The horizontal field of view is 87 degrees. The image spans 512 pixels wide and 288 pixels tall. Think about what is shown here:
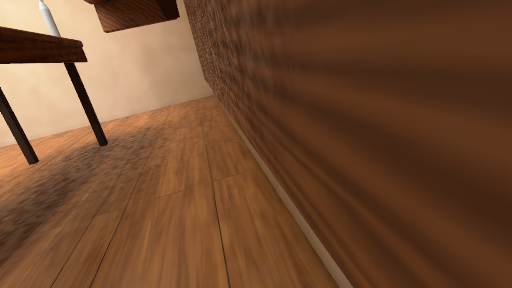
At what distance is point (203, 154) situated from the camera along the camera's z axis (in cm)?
162.2

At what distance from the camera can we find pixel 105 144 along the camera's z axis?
2373 millimetres

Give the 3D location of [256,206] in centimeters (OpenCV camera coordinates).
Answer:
(0.2, 22.7, 97.7)

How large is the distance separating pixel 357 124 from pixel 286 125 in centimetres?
19.8

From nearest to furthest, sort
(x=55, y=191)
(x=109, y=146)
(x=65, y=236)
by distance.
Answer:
1. (x=65, y=236)
2. (x=55, y=191)
3. (x=109, y=146)

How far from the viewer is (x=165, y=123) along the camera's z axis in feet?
8.99

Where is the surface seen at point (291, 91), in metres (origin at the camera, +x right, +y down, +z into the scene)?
(0.045, -0.067, 0.342)

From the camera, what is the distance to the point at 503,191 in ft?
0.37

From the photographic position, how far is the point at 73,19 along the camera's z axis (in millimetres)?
3333

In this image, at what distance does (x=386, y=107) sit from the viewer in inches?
6.77

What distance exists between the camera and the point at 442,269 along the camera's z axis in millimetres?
162

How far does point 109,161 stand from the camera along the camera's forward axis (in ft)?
6.23

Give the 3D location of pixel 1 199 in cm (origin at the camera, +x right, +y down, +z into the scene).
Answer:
(-153.9, 33.6, 162.7)

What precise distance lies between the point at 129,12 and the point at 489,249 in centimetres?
304.6

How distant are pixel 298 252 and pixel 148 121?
2.73 metres

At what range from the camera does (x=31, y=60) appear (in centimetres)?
145.0

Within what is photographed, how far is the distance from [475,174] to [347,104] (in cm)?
10.8

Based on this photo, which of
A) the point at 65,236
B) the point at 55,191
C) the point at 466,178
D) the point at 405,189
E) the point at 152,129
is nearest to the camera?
the point at 466,178

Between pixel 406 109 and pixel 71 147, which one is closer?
pixel 406 109

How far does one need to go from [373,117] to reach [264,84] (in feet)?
0.99

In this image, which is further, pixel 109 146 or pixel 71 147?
pixel 71 147

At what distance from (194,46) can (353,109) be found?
3875 mm

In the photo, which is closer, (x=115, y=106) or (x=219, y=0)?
(x=219, y=0)
